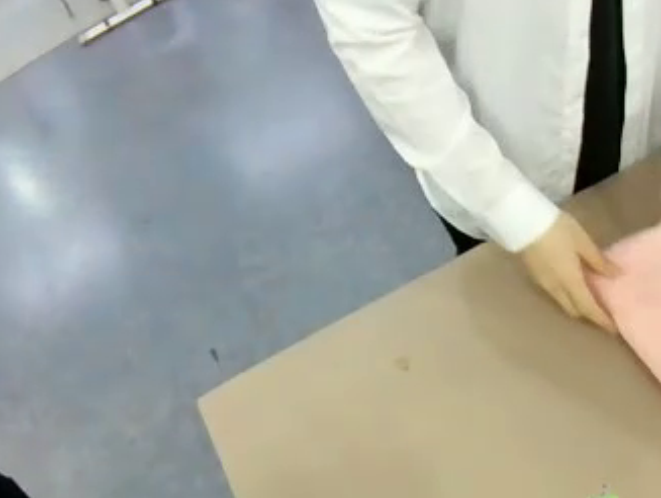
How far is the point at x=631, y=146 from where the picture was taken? That's 949 mm.
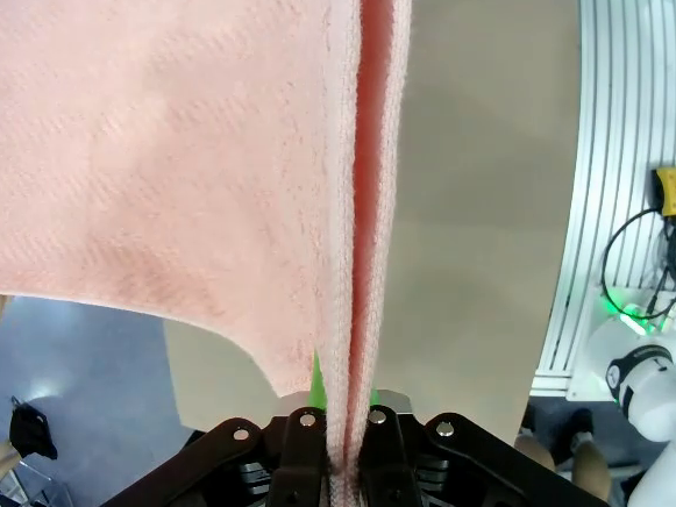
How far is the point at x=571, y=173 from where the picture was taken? That's 492 mm.
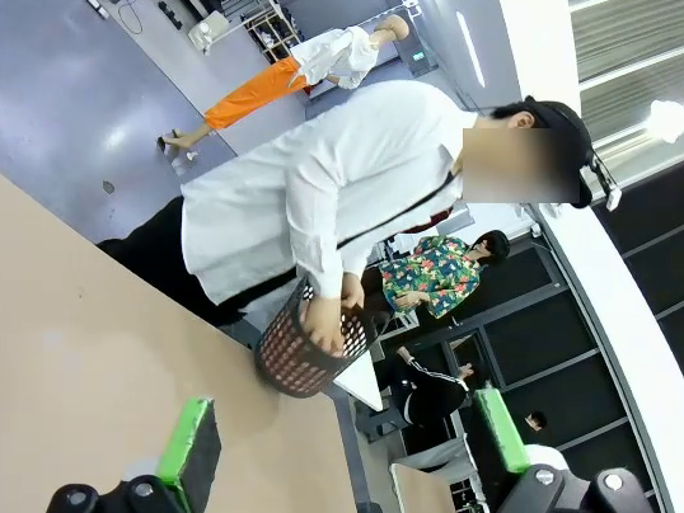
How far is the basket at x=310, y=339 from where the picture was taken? That's 931 mm.
